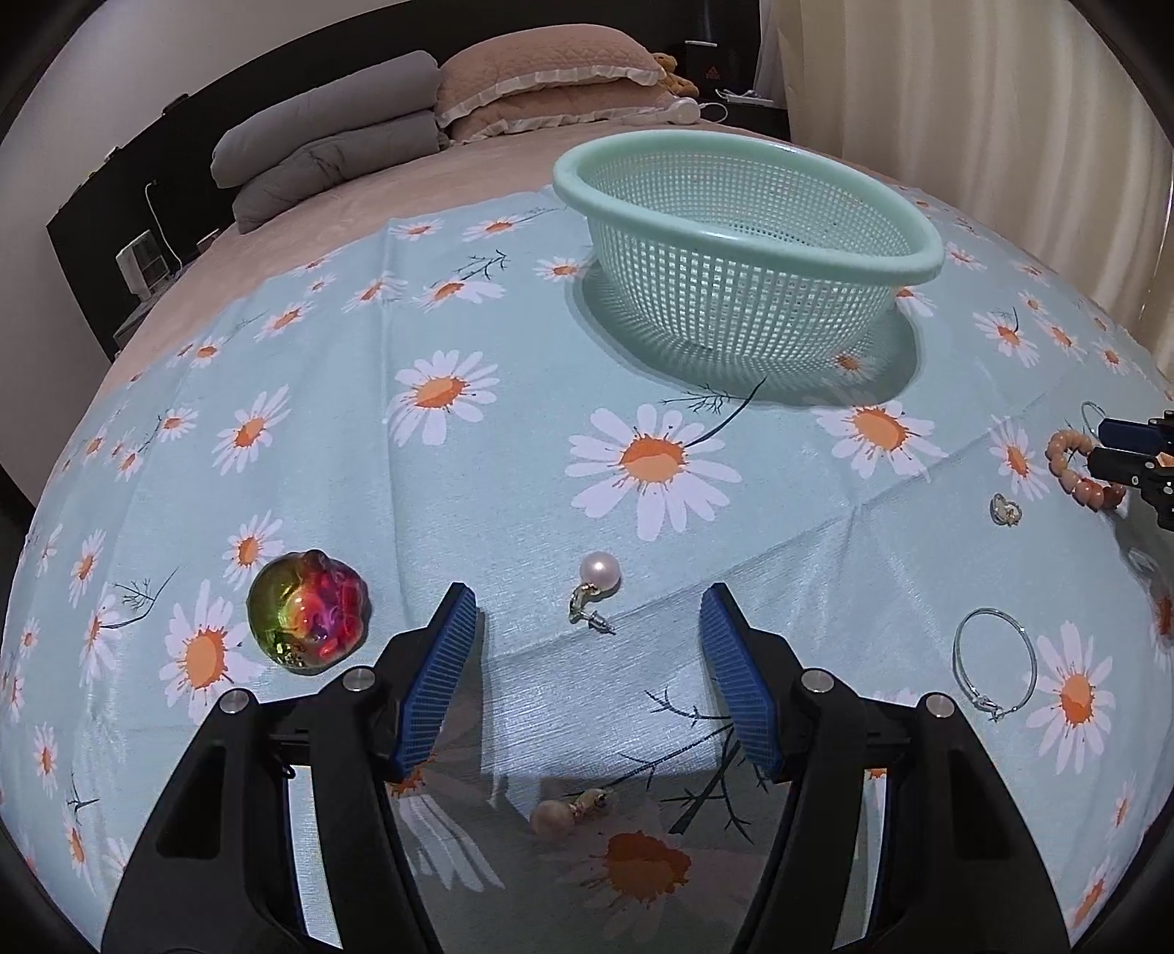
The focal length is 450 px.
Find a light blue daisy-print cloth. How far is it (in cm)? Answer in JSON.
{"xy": [438, 402], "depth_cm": 19.2}
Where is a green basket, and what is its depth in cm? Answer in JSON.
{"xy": [756, 249], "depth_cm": 13.1}
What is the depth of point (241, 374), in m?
0.25
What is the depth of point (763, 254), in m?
0.13
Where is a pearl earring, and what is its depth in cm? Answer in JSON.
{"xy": [601, 568], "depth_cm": 13.2}
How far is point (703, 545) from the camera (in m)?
0.14
